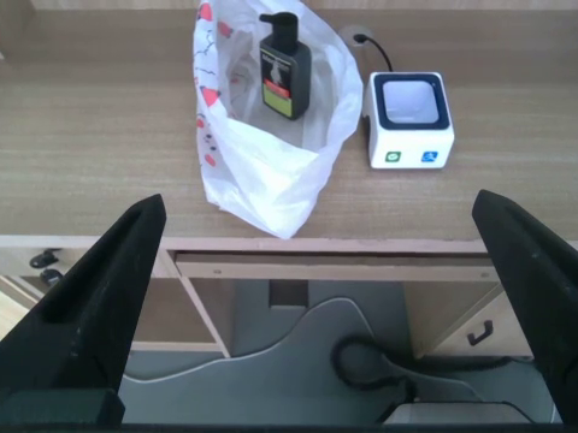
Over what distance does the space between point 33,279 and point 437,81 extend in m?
0.682

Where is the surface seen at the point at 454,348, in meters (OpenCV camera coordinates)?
(0.383, 0.307, 0.919)

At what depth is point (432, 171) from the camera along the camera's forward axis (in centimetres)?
50.4

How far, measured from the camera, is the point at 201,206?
1.533 feet

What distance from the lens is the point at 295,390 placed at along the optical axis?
100.9 centimetres

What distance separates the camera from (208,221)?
1.494 ft

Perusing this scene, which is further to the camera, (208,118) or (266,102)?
(266,102)

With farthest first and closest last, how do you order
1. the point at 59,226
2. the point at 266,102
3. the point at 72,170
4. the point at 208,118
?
1. the point at 266,102
2. the point at 72,170
3. the point at 59,226
4. the point at 208,118

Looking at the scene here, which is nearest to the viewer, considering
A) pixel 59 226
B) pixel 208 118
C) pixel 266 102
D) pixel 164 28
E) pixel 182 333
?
pixel 208 118

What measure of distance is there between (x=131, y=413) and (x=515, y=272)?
1101 millimetres

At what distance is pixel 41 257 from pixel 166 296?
1.877 ft

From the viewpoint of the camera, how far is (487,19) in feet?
2.278

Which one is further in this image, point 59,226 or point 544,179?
point 544,179

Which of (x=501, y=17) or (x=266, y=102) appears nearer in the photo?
(x=266, y=102)

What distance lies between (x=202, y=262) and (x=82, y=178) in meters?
0.184

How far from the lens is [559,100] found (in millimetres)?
584

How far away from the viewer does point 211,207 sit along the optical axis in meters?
0.466

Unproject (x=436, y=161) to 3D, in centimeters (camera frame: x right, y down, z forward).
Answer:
(18.0, -6.7, 49.1)

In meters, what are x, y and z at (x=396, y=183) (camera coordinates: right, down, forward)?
(0.132, -0.040, 0.493)

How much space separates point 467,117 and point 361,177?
0.194m

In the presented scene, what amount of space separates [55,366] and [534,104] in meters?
0.670

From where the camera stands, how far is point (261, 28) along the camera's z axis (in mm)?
576

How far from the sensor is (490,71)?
2.029ft
